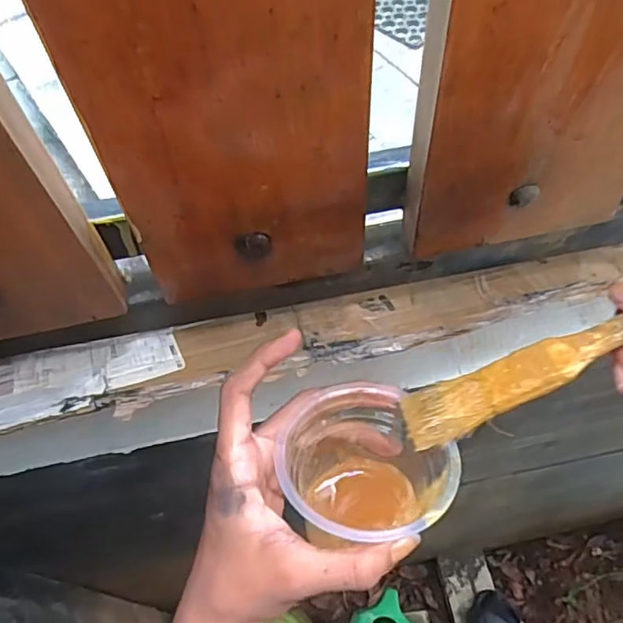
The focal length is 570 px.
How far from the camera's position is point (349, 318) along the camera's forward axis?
413mm

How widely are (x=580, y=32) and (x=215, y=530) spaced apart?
29.5cm

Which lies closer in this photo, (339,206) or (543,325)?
(339,206)

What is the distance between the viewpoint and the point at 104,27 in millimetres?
221

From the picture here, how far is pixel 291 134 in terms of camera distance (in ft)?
0.919

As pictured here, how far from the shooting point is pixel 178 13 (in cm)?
22.0

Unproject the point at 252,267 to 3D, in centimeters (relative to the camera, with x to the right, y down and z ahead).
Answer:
(-3.8, -2.9, 36.7)

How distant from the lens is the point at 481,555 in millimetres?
1403

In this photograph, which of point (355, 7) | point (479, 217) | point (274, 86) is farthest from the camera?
point (479, 217)

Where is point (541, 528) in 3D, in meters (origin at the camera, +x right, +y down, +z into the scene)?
(0.519, 0.490, 1.286)

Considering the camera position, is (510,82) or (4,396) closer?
(510,82)

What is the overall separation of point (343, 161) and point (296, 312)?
5.85 inches

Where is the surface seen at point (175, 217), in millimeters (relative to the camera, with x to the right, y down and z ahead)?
(-74, -51, 310)

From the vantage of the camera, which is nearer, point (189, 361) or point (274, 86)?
point (274, 86)

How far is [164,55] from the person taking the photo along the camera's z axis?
0.235 m

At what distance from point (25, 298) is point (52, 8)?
19.4 cm

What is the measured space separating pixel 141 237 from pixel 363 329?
164 millimetres

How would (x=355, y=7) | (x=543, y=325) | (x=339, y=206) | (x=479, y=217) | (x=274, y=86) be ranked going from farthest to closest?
1. (x=543, y=325)
2. (x=479, y=217)
3. (x=339, y=206)
4. (x=274, y=86)
5. (x=355, y=7)

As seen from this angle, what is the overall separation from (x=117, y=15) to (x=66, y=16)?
1.9cm

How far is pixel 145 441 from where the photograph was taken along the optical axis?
455mm

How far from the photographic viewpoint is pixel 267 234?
0.340 meters

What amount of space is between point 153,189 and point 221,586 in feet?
0.661

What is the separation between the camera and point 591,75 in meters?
0.285
